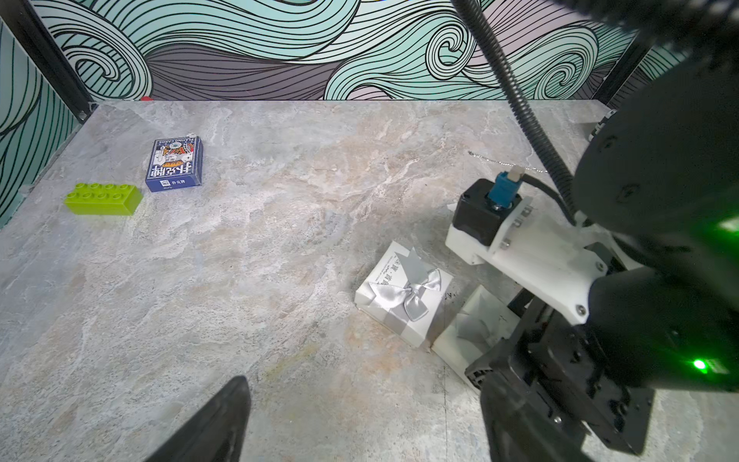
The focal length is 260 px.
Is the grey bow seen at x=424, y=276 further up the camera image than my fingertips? yes
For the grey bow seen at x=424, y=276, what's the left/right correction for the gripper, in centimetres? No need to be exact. 6 to the right
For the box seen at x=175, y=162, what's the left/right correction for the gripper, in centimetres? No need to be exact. 26 to the left
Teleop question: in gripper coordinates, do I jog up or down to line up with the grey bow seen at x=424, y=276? down
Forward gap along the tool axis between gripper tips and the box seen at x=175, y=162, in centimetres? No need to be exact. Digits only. 30
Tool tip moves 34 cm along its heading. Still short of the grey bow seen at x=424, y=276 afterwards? no
